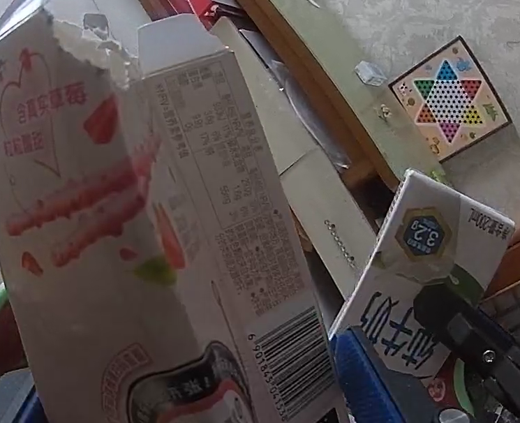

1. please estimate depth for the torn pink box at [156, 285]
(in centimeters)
6.9
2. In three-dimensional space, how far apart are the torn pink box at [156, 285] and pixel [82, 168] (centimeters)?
2.4
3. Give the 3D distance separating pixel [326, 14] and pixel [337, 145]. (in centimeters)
54.3
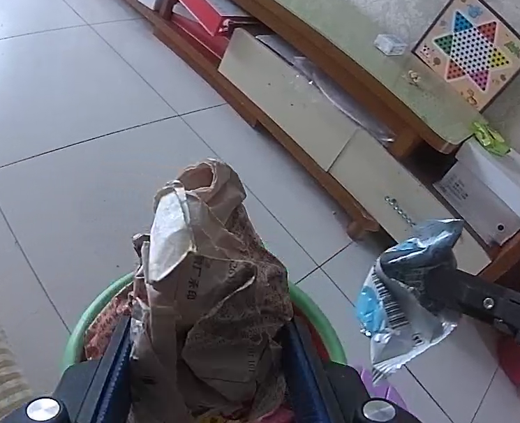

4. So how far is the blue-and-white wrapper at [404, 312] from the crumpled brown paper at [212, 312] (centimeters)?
13.6
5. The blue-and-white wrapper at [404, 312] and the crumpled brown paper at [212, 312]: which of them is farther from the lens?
blue-and-white wrapper
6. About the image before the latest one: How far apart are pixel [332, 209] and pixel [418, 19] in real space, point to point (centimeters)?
70.1
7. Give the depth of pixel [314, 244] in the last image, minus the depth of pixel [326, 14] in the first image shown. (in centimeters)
-21.4
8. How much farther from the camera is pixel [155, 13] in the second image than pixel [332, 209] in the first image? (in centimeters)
34.7
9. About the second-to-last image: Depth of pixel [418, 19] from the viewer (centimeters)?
121.1
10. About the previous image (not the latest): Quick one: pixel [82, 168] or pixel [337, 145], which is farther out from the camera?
pixel [337, 145]
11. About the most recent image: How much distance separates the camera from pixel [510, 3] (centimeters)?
99.3
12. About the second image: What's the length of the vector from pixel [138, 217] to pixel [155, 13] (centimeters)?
90.0
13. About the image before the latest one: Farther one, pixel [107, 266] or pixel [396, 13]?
pixel [396, 13]
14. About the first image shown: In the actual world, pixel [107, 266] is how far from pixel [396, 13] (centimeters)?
143.1
